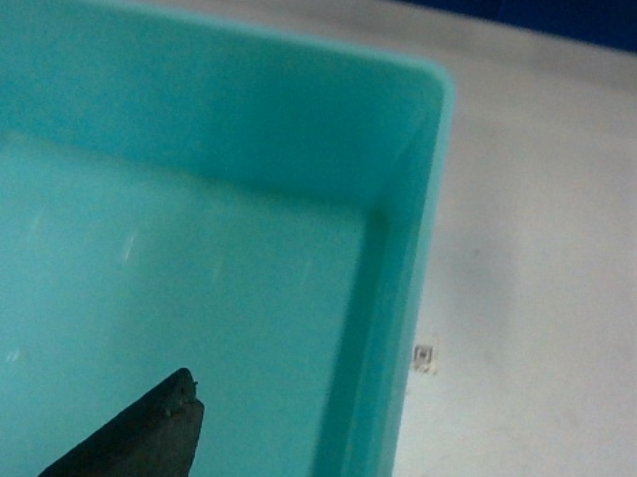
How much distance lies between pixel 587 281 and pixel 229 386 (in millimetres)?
174

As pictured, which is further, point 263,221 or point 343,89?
point 263,221

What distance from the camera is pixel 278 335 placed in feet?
0.79

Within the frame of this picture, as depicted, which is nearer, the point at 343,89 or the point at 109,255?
the point at 343,89

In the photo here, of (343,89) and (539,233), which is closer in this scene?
(343,89)

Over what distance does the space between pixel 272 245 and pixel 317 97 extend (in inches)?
3.15

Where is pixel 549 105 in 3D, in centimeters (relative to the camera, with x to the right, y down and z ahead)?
(13.3, -7.7, 31.0)

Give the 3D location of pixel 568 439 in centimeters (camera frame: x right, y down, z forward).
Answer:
(10.6, 8.6, 22.2)

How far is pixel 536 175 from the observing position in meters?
0.29

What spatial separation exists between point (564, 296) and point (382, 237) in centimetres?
9.2

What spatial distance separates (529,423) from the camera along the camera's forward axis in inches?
8.86

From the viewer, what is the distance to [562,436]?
0.729ft

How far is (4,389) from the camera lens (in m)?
0.24

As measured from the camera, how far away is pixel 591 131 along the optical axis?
0.30 m

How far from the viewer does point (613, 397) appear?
0.755ft

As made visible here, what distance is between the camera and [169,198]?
0.906 ft

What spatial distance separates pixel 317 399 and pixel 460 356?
66 mm

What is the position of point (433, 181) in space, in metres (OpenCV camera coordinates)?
(0.035, -0.017, 0.164)

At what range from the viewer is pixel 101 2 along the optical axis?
0.660 feet

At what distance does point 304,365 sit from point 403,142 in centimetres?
10.2

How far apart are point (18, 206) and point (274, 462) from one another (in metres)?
0.17
